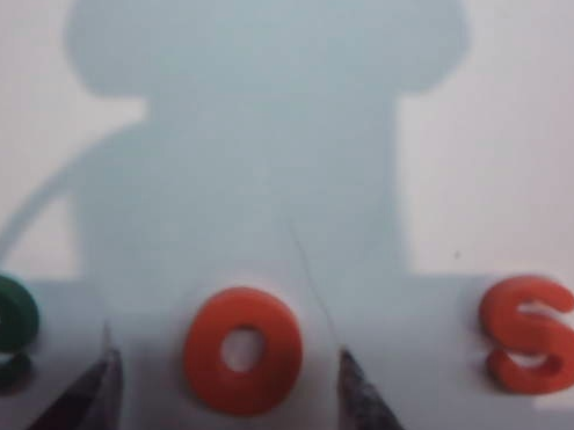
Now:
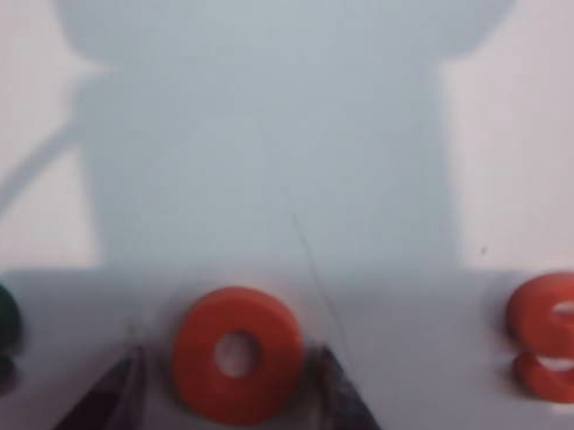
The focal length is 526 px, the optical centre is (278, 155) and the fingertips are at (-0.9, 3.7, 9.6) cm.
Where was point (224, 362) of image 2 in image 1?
[231, 356]
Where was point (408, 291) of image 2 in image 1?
[394, 293]
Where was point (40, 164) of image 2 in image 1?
[64, 185]
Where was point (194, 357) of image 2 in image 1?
[204, 351]
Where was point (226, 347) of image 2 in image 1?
[234, 341]
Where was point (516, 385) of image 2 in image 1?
[489, 379]
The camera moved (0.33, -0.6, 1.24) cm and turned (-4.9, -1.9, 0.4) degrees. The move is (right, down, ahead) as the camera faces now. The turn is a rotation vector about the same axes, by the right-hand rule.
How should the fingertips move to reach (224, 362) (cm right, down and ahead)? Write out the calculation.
Match in image 1: (231, 356)
Lens distortion: small
Corrected for the turn = (231, 356) rotated by (4.9, 1.9, -0.4) degrees = (251, 306)
Shift in y = 306 − 362 = -56 px
Pixels from centre = 306 − 155 = 151 px
Depth = (focal length × move down − pixels from centre × move ahead) ÷ shift = (526 × (-0.6) − 151 × 1.24) ÷ (-56) = (-315.6 − 187.24) ÷ (-56) = -502.84 ÷ (-56) = 9.0 cm
Right of the camera = (x − centre x) × depth ÷ focal length = (224 − 278) × 9.0 ÷ 526 = -0.9 cm
Down from the camera = (y − centre y) × depth ÷ focal length = (362 − 155) × 9.0 ÷ 526 = 3.5 cm
Offset = (right, down, depth) − fingertips = (-0.9, 3.5, 9.0) − (-0.9, 3.7, 9.6) = (0.0, -0.2, -0.6) cm
Between the fingers? yes
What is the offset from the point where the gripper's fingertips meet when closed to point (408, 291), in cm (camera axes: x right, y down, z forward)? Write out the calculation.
Match in image 1: (394, 293)
Lens distortion: small
Corrected for the turn = (394, 293) rotated by (4.9, 1.9, -0.4) degrees = (411, 246)
Shift in y = 246 − 291 = -45 px
Pixels from centre = 246 − 155 = 91 px
Depth = (focal length × move down − pixels from centre × move ahead) ÷ shift = (526 × (-0.6) − 91 × 1.24) ÷ (-45) = (-315.6 − 112.84) ÷ (-45) = -428.44 ÷ (-45) = 9.5 cm
Right of the camera = (x − centre x) × depth ÷ focal length = (408 − 278) × 9.5 ÷ 526 = 2.3 cm
Down from the camera = (y − centre y) × depth ÷ focal length = (291 − 155) × 9.5 ÷ 526 = 2.5 cm
Offset = (right, down, depth) − fingertips = (2.3, 2.5, 9.5) − (-0.9, 3.7, 9.6) = (3.2, -1.2, -0.1) cm
Between the fingers? maybe
